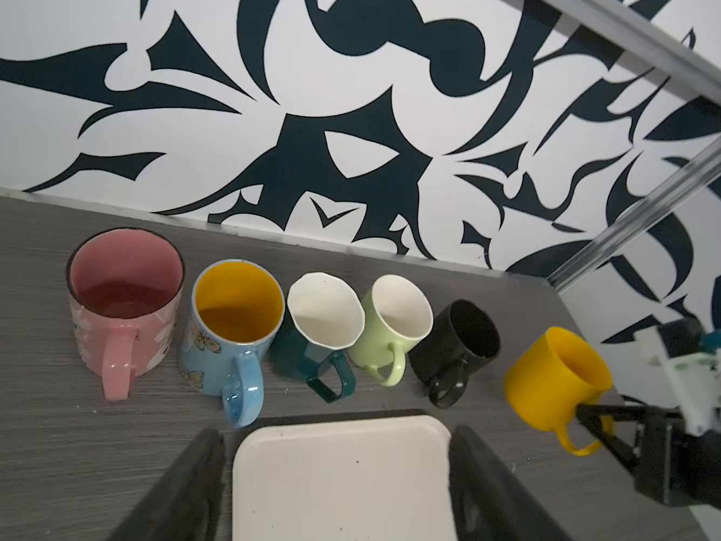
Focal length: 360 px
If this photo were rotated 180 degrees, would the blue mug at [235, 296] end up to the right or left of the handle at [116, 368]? Left.
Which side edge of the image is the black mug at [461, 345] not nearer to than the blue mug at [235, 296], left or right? Left.
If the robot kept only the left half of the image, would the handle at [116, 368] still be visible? Yes.
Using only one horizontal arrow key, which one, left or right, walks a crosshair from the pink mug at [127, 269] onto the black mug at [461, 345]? Right.
